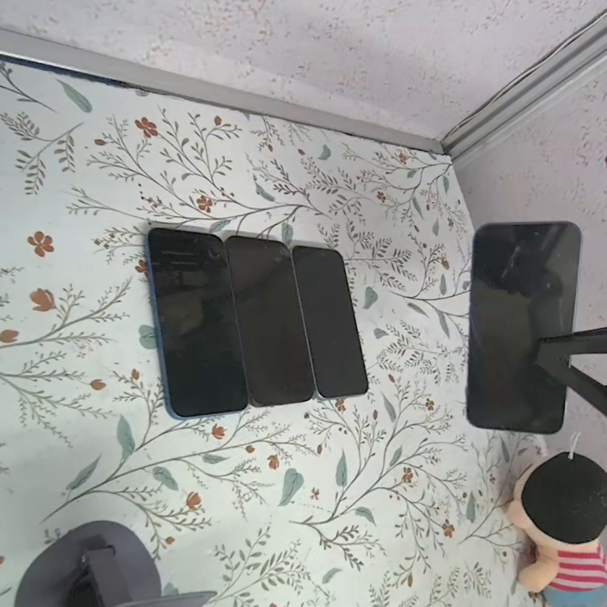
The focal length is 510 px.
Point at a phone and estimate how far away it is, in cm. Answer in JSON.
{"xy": [334, 343], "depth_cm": 50.3}
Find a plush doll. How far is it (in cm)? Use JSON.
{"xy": [561, 507], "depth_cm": 57.8}
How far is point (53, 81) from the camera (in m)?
0.400
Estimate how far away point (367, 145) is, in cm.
65.0
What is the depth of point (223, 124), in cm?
50.3
